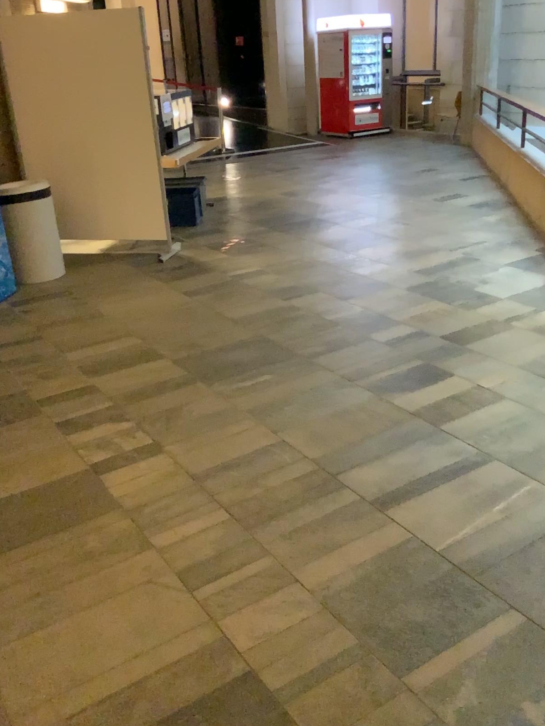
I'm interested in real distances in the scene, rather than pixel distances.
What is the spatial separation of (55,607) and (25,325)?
2881mm

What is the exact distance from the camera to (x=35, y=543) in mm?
2622

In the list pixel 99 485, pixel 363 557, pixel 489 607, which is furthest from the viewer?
pixel 99 485

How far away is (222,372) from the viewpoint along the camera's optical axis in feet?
12.8

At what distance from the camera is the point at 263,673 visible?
202 cm

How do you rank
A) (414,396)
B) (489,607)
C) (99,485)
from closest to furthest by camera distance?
(489,607), (99,485), (414,396)

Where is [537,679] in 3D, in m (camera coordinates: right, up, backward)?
(0.70, -0.84, -1.93)

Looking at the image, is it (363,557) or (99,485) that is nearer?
(363,557)

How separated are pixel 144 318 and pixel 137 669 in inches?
117

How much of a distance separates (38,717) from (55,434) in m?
1.60

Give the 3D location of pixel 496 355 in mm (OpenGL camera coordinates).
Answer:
(1200, 38, -3856)

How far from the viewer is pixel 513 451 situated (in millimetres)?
2984

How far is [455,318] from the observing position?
14.5ft

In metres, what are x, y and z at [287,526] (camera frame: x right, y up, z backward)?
(0.06, -0.59, -2.63)

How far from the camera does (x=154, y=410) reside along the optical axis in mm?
3530

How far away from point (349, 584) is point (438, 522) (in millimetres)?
455

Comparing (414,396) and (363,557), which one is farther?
(414,396)

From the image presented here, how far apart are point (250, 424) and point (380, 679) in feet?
5.06

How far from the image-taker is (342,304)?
15.7 feet

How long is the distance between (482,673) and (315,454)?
1.25 meters

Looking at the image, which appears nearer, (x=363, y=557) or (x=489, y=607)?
(x=489, y=607)

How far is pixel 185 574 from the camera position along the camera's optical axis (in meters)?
2.43

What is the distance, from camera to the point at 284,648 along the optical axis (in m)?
2.09
